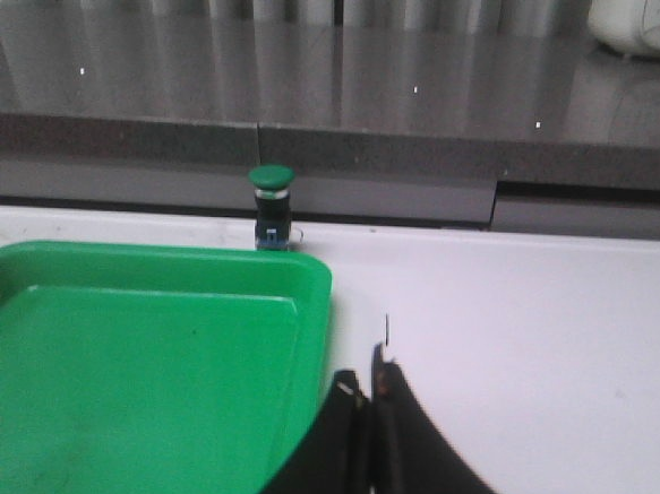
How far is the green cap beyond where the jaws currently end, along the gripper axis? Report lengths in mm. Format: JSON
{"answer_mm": 355}
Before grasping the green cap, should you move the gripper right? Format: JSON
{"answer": false}
